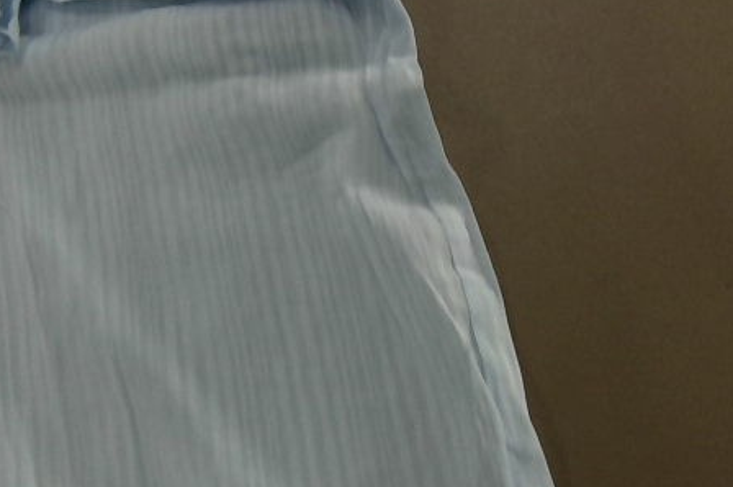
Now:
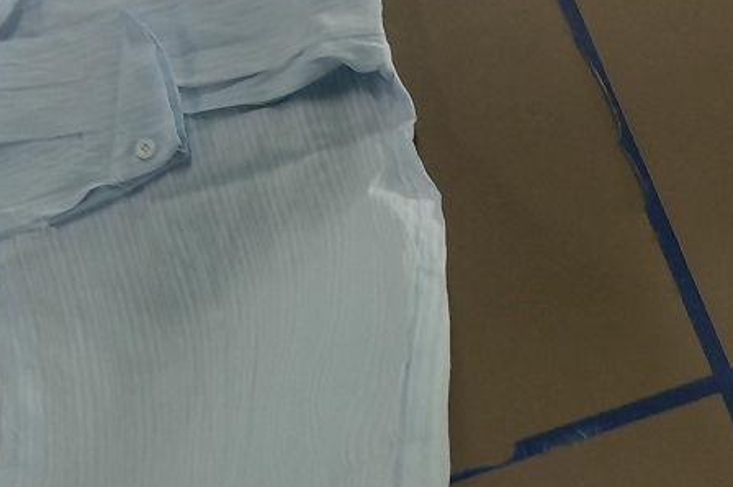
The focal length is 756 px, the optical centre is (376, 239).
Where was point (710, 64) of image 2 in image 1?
out of view
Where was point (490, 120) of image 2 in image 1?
[640, 284]
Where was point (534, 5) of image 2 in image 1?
out of view
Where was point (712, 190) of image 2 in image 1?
out of view
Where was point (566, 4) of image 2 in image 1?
out of view
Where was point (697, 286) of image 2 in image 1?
out of view
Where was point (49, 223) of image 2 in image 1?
out of view
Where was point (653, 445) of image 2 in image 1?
out of view
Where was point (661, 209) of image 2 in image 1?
out of view
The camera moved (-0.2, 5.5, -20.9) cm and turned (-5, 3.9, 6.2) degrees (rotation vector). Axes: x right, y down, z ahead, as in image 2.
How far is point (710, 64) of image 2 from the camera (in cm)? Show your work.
In image 1: out of view, so can't triangulate
Depth ~ 43.4 cm
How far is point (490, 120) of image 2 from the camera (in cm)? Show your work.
In image 1: (640, 284)
Lens distortion: small
Without the rotation = (640, 284) rotated by (5, -3.9, -6.2) degrees = (583, 192)
Parallax in x = 583 - 490 = 93 px
Pixels from centre = 583 - 376 = 207 px
Depth = (focal length * move right - pixels from centre * move ahead) / parallax = (756 * (-0.2) - 207 * (-20.9)) / 93 = (-151.2 - (-4326.3)) / 93 = 4175.1 / 93 = 44.9 cm
